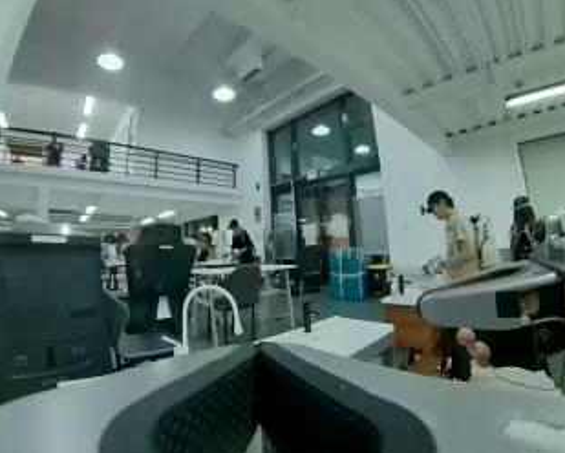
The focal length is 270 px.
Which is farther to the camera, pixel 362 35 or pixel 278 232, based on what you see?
pixel 278 232

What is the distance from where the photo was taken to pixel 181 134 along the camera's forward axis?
6520 millimetres

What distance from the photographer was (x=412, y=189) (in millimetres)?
4482

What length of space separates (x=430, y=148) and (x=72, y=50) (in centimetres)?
664.3

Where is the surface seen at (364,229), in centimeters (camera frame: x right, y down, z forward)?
(160.7, 6.5, 533.4)

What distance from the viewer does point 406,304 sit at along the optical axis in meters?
2.083

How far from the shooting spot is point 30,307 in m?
0.765

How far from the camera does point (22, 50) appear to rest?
3.170 meters

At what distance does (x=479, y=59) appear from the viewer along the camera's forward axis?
209.1cm

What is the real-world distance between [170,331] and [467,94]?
3.518 meters

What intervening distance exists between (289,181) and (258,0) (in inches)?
209.06

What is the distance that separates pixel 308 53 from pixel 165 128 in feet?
17.971

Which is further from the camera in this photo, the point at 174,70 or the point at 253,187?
the point at 253,187

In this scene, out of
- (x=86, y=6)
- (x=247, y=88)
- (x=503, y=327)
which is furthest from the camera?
(x=247, y=88)

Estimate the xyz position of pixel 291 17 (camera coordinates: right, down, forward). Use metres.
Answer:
(0.083, -1.378, 1.539)

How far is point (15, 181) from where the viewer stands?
379.7 cm

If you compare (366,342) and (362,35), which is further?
(362,35)

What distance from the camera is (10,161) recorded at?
12.498ft

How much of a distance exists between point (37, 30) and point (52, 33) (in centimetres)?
27.1

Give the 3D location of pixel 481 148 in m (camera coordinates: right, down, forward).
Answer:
(3.080, -1.135, 3.696)

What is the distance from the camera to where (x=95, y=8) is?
2.943m

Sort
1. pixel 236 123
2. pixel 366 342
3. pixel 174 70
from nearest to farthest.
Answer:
pixel 366 342
pixel 174 70
pixel 236 123

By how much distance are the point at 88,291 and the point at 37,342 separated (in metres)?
0.287
